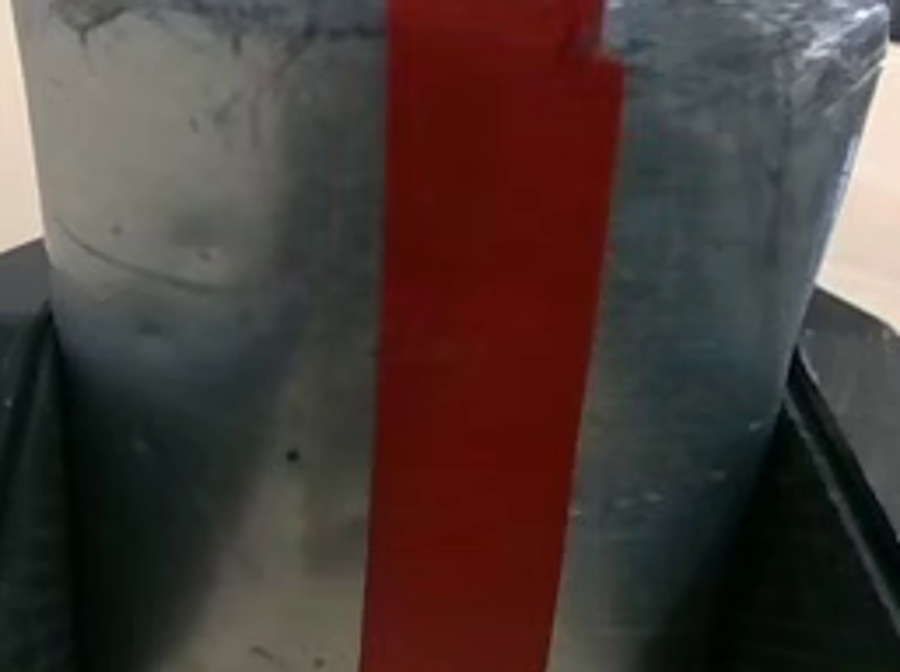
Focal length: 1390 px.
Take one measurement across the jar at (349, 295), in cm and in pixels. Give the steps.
Actual span ≈ 3.8 cm
Endpoints: (55, 278), (796, 321)
Apparent span = √((796 - 55)² + (321 - 278)²) = 742 px
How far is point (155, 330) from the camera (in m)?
0.068
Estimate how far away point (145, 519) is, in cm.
7.4
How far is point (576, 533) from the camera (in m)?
0.068
